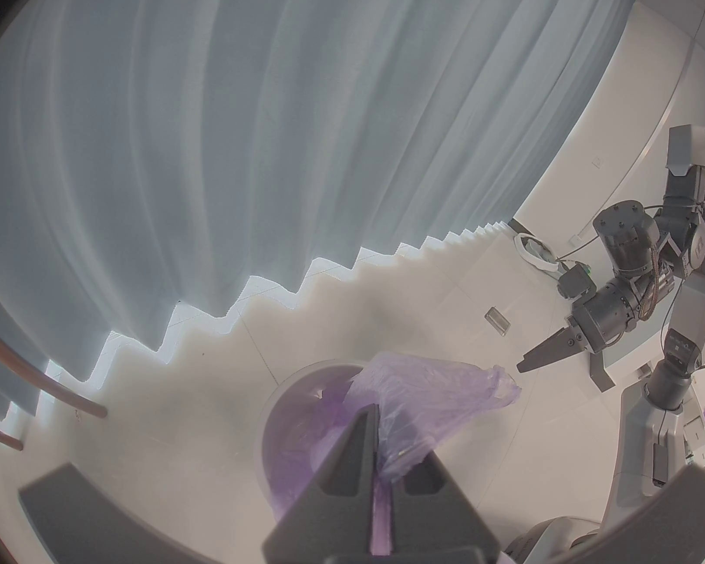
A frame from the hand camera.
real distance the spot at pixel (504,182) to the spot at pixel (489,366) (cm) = 100.6
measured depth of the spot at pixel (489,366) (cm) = 66.2
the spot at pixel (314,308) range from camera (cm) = 63.9
